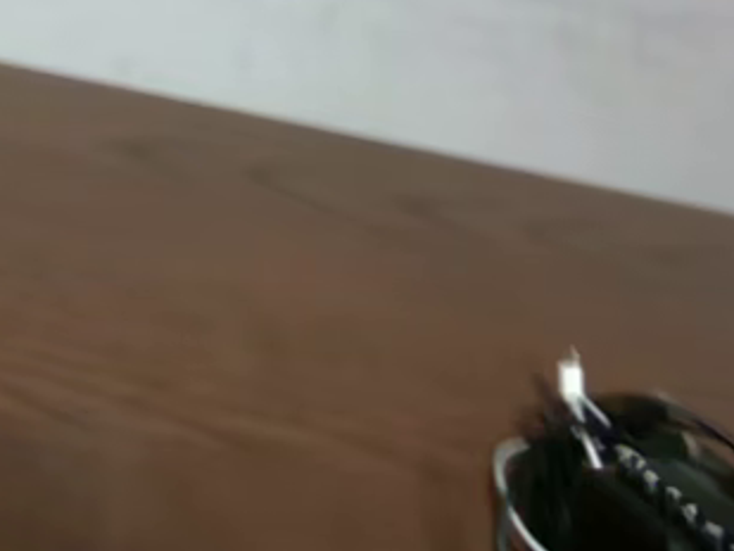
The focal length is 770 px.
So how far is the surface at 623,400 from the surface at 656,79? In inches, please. It's about 13.3 inches.
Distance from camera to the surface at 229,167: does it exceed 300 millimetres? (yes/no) Yes
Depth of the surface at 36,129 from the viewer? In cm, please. Depth: 48.8 centimetres.
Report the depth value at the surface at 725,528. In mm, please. 81 millimetres, roughly.
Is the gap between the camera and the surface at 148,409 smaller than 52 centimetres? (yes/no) Yes
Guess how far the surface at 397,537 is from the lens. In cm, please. Depth: 31.5 centimetres.
